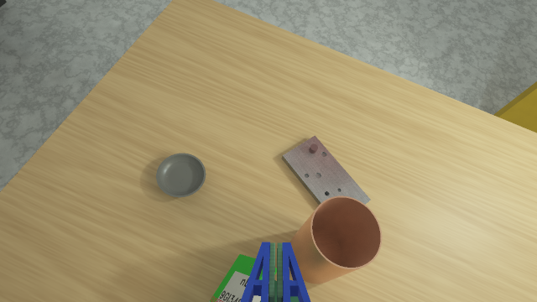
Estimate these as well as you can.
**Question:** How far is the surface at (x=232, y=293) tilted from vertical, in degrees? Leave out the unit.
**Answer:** 34

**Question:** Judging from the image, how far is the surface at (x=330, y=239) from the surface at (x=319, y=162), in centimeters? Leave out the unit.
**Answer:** 13.4

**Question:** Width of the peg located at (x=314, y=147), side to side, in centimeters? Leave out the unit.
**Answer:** 1.4

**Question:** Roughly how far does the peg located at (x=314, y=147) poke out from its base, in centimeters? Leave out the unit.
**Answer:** 1.1

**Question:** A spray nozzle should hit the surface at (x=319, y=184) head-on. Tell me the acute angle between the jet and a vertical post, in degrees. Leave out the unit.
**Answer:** 0

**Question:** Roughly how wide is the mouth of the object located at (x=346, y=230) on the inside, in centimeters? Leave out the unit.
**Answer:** 8.4

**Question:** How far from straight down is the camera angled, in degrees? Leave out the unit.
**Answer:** 29

